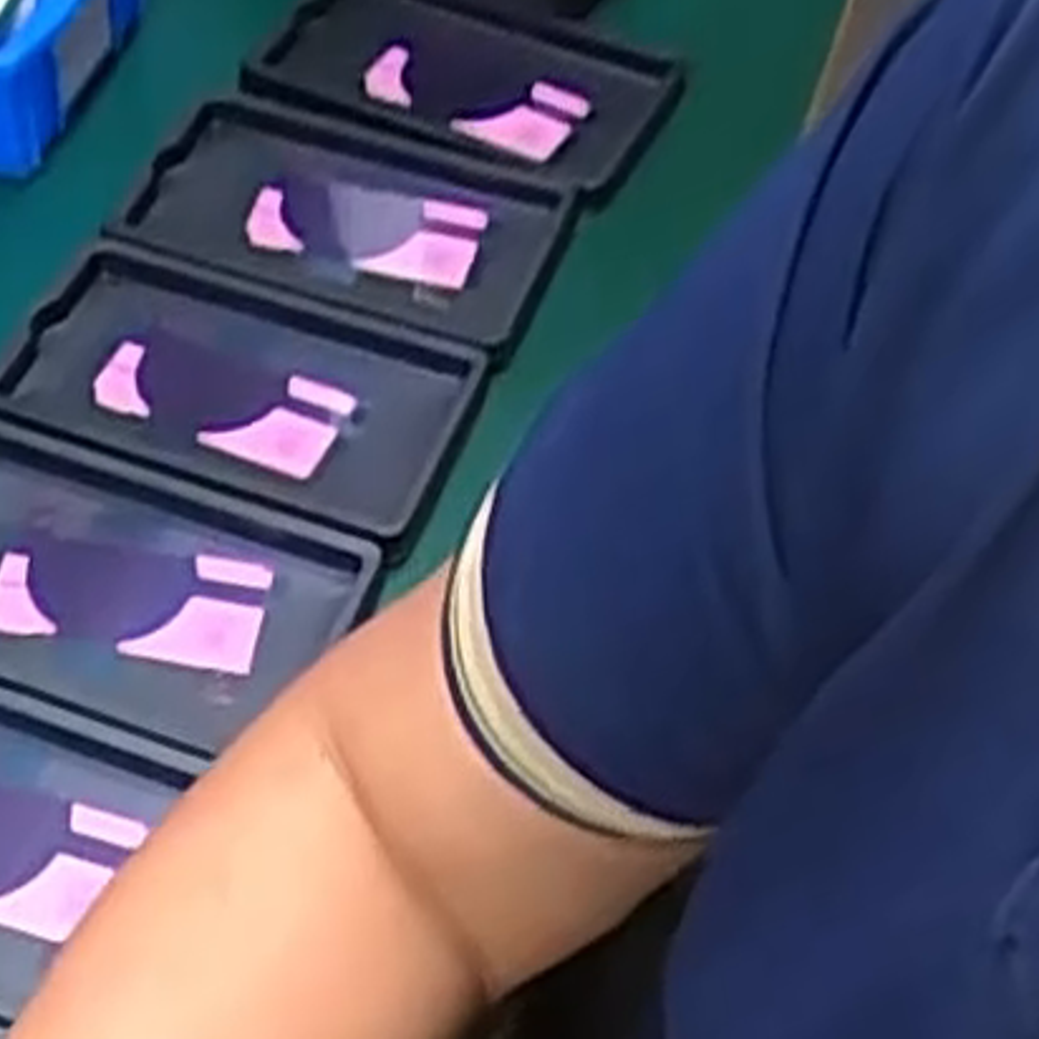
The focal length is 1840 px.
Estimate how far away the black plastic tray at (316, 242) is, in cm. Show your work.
Endpoints: (154, 158), (546, 278)
Physical size: about 15.8 cm
Size in the image = sqrt((546 - 154)^2 + (278 - 158)^2) = 410 px
Depth = focal length * physical size / size in the image = 1840 * 15.8 / 410 = 70.9 cm
